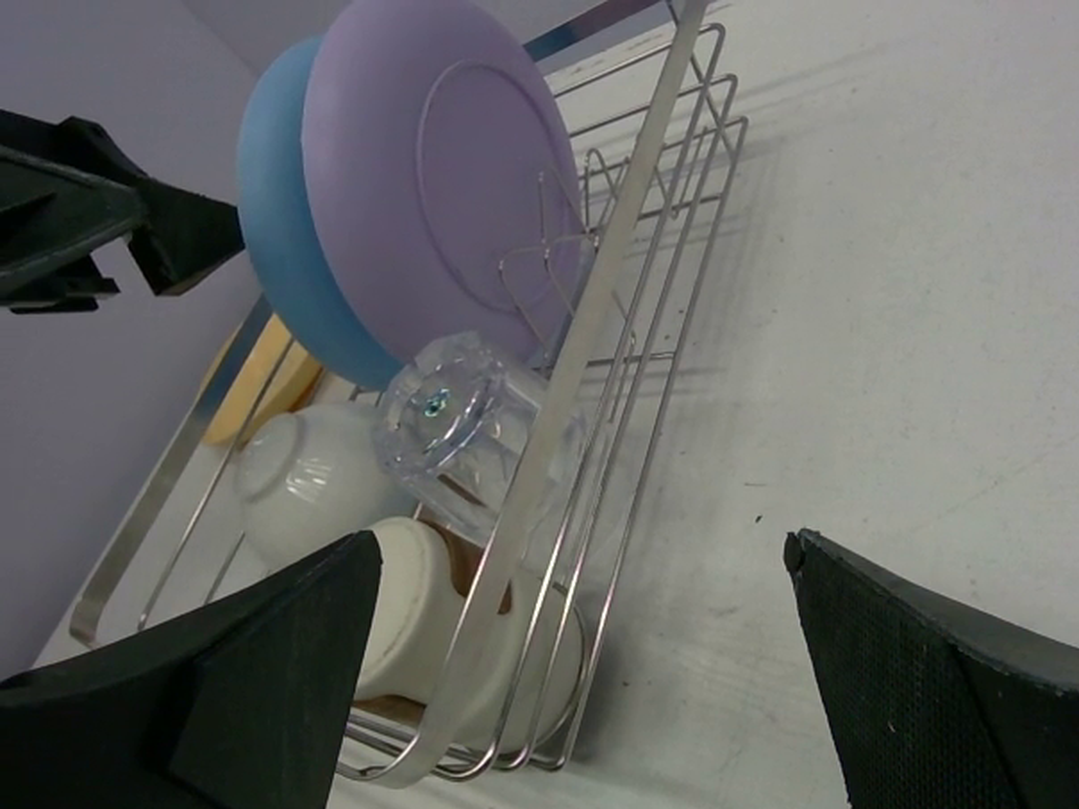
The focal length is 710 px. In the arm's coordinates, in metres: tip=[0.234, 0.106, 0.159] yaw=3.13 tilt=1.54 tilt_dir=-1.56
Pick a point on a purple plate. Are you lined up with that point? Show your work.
Purple plate: pixel (434, 129)
Spot straight below the gripper: (828, 702)
Offset right in the picture ≈ -0.076 m
Offset up in the picture ≈ 0.224 m
Picture right, in the arm's axes = (cos(yaw), sin(yaw)) = (cos(3.13), sin(3.13)) = (-1.000, 0.012)
Picture up, in the arm's axes = (-sin(yaw), cos(yaw)) = (-0.012, -1.000)
Move = offset right × picture right + offset up × picture up = -0.076 × (-1.000, 0.012) + 0.224 × (-0.012, -1.000) = (0.073, -0.225) m
Target = tip + move = (0.234, 0.106) + (0.073, -0.225) = (0.307, -0.119) m
Length of the move = √(0.073² + (-0.225)²) = 0.237 m
Lined up (within 0.02 m)? 0.237 ≥ 0.02, so no
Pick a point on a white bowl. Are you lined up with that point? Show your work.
White bowl: pixel (311, 483)
Spot straight below the gripper: (828, 702)
Offset right in the picture ≈ -0.223 m
Offset up in the picture ≈ 0.130 m
Picture right, in the arm's axes = (cos(yaw), sin(yaw)) = (cos(3.13), sin(3.13)) = (-1.000, 0.012)
Picture up, in the arm's axes = (-sin(yaw), cos(yaw)) = (-0.012, -1.000)
Move = offset right × picture right + offset up × picture up = -0.223 × (-1.000, 0.012) + 0.130 × (-0.012, -1.000) = (0.221, -0.133) m
Target = tip + move = (0.234, 0.106) + (0.221, -0.133) = (0.455, -0.027) m
Length of the move = √(0.221² + (-0.133)²) = 0.258 m
Lined up (within 0.02 m)? 0.258 ≥ 0.02, so no
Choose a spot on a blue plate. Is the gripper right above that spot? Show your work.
Blue plate: pixel (283, 249)
Spot straight below the gripper: (828, 702)
Offset right in the picture ≈ -0.156 m
Offset up in the picture ≈ 0.189 m
Picture right, in the arm's axes = (cos(yaw), sin(yaw)) = (cos(3.13), sin(3.13)) = (-1.000, 0.012)
Picture up, in the arm's axes = (-sin(yaw), cos(yaw)) = (-0.012, -1.000)
Move = offset right × picture right + offset up × picture up = -0.156 × (-1.000, 0.012) + 0.189 × (-0.012, -1.000) = (0.154, -0.191) m
Target = tip + move = (0.234, 0.106) + (0.154, -0.191) = (0.388, -0.085) m
Length of the move = √(0.154² + (-0.191)²) = 0.245 m
Lined up (within 0.02 m)? 0.245 ≥ 0.02, so no
